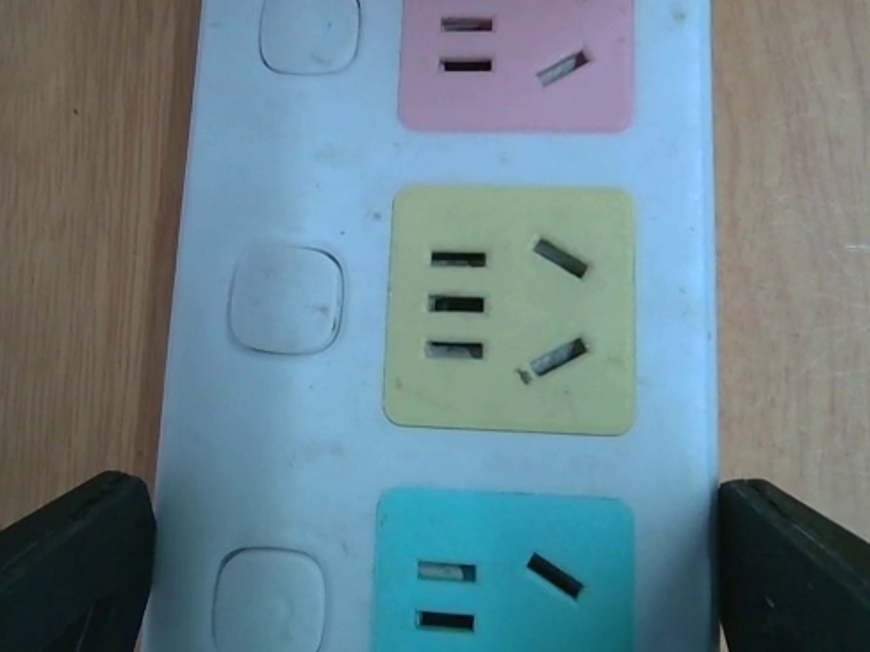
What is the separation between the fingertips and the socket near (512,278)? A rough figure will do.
~3 centimeters.
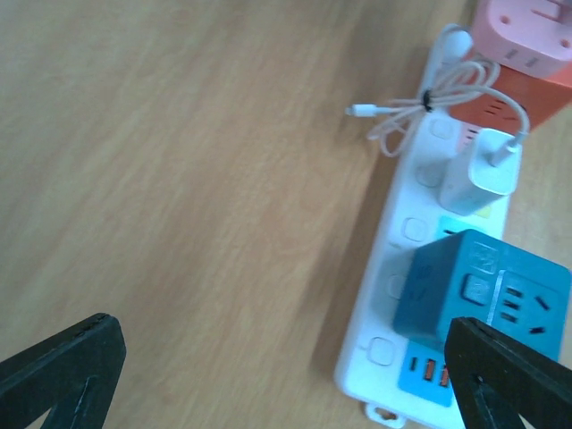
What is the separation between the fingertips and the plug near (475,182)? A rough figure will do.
~17 centimeters.
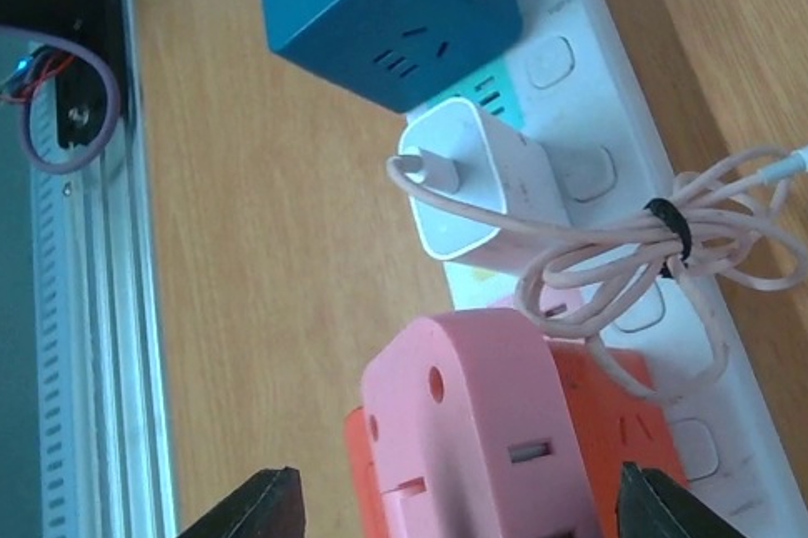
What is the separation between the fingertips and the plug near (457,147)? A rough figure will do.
~10 centimeters.
